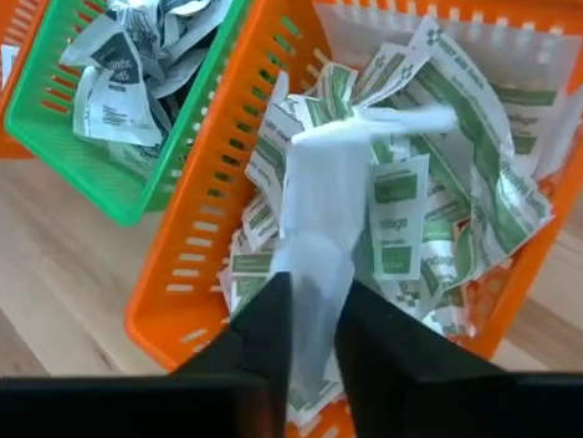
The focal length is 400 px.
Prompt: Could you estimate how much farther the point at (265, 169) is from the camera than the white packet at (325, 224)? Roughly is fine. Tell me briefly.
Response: Depth difference is 0.04 meters.

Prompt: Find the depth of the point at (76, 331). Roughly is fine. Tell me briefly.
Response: 0.24 meters from the camera.

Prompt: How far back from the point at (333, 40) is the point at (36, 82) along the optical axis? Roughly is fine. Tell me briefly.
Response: by 0.04 meters

